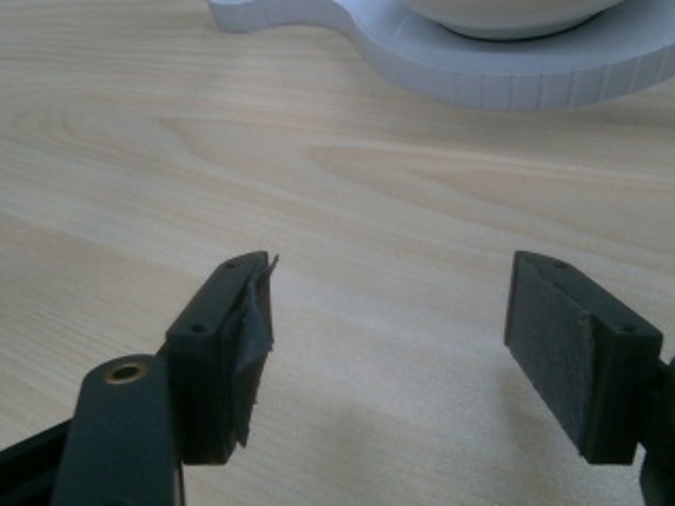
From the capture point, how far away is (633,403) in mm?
67

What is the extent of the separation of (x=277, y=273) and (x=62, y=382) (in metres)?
0.080

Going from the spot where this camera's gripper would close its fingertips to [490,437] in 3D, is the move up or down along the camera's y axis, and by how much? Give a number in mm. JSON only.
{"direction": "down", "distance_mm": 39}

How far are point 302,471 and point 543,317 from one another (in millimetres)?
74

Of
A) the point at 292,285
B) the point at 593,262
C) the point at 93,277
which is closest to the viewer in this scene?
the point at 593,262

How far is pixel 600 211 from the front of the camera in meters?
0.138

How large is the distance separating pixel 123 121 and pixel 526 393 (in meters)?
0.219

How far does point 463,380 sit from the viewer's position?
0.121 m

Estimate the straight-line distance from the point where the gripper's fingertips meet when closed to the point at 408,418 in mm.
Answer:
38

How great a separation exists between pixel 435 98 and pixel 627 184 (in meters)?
0.078

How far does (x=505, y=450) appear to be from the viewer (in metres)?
0.110

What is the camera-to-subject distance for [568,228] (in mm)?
137

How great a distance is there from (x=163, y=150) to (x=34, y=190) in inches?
2.61

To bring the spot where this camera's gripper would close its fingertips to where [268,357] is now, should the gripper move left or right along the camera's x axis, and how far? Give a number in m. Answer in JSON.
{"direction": "left", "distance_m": 0.032}

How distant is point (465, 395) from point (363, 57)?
157mm

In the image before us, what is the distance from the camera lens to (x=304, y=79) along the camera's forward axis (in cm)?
21.3

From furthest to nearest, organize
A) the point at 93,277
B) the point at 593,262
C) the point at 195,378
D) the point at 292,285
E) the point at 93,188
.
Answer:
1. the point at 93,188
2. the point at 93,277
3. the point at 292,285
4. the point at 593,262
5. the point at 195,378

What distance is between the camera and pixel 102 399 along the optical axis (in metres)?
0.061

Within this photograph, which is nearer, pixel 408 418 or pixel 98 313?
pixel 408 418

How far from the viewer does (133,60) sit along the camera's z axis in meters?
0.263

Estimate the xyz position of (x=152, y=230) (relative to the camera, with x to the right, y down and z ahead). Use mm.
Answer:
(-73, -9, 182)

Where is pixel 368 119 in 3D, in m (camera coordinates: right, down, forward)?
(0.013, -0.055, 0.187)

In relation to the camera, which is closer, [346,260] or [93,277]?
[346,260]

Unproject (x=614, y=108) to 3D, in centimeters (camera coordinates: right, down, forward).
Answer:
(9.8, -5.1, 15.9)

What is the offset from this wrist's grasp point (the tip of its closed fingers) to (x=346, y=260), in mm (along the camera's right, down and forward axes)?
(-8, -4, 40)

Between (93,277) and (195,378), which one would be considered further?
(93,277)

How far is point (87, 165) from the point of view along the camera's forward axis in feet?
0.714
